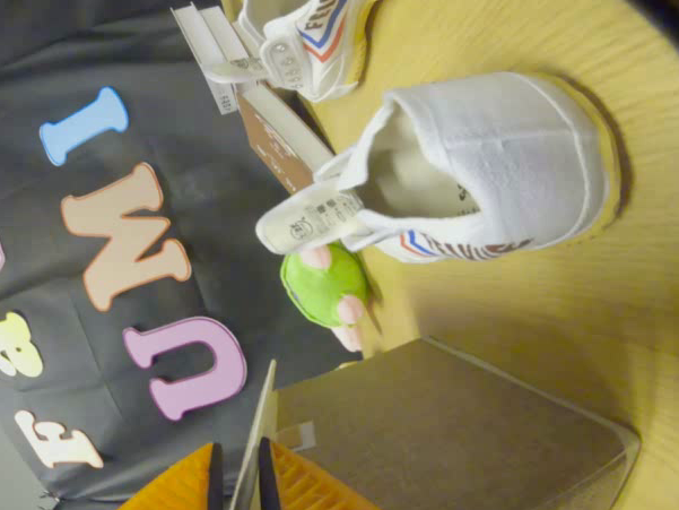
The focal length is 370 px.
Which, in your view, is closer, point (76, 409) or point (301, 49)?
point (301, 49)

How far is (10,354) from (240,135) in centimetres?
109.6

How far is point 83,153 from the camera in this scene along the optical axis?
844 millimetres

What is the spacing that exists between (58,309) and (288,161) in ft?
2.855

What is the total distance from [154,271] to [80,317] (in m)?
0.287

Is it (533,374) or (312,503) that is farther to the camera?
(533,374)

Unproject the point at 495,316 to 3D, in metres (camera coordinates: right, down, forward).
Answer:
(0.115, 0.045, 0.250)

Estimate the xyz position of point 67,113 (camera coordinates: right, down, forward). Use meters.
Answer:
(-0.760, -0.537, 0.820)

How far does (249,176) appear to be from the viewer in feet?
3.076

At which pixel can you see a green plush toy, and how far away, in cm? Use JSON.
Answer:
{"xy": [323, 284], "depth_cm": 49.8}

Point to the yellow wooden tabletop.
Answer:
[637, 312]

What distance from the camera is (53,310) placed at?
2.759 ft

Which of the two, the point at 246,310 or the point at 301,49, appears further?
the point at 246,310

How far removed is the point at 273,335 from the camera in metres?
0.971

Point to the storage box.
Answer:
(445,437)

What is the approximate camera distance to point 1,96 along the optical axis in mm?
764

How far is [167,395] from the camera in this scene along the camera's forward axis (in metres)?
0.913

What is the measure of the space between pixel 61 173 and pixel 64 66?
0.444 m

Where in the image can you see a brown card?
(281, 148)

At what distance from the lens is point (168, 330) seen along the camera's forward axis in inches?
35.86

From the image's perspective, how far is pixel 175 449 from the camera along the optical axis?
915 mm
